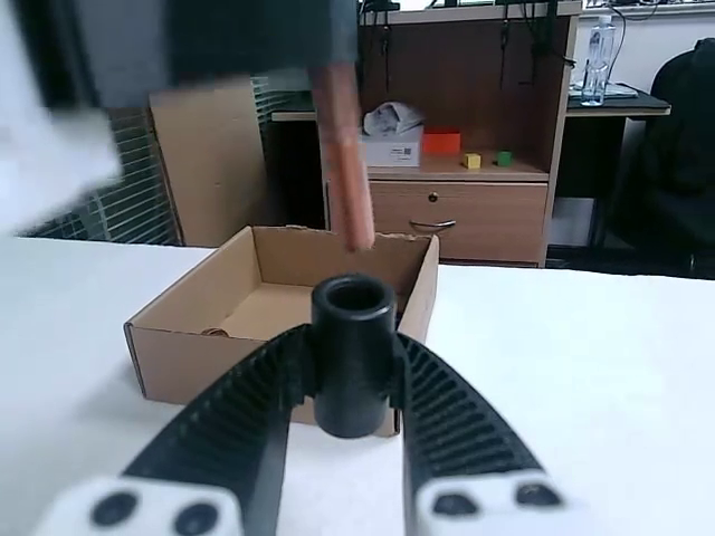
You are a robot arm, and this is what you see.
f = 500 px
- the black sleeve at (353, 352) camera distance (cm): 12
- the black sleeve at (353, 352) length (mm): 43
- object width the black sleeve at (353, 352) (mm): 21
